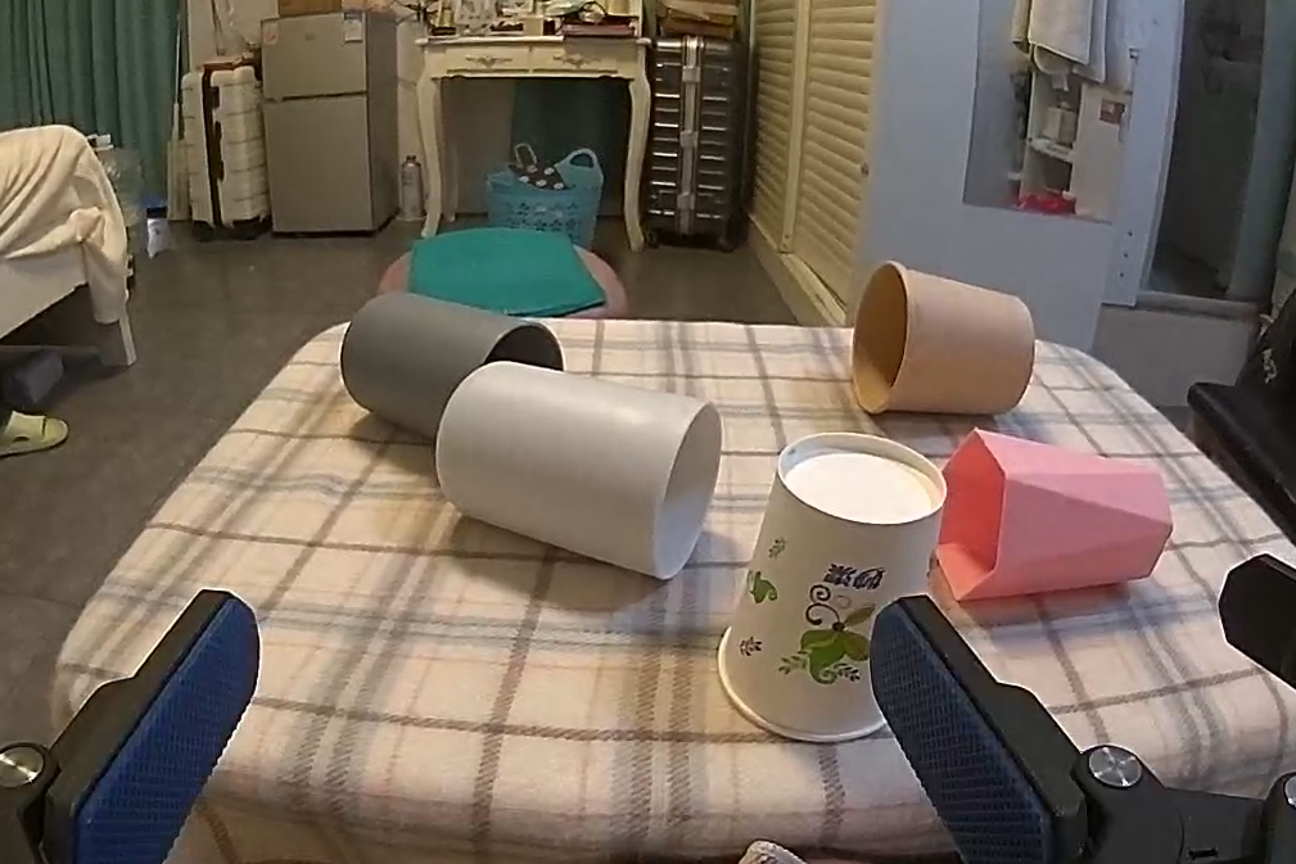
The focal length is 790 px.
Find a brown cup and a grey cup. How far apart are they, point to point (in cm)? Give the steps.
Brown cup: at (945, 357), depth ≈ 39.3 cm
Grey cup: at (438, 363), depth ≈ 36.8 cm
Gap across the image ≈ 26.5 cm
Depth gap = 39.3 - 36.8 = 2.5 cm
Distance = sqrt(gap across the image^2 + depth gap^2) = sqrt(26.5^2 + 2.5^2) = 26.6 cm
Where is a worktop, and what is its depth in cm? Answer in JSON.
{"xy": [464, 659], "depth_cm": 26.7}
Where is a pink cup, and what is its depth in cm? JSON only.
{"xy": [1055, 518], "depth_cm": 25.7}
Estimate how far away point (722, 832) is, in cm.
20.5
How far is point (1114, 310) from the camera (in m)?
1.472
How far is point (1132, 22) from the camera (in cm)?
115.6
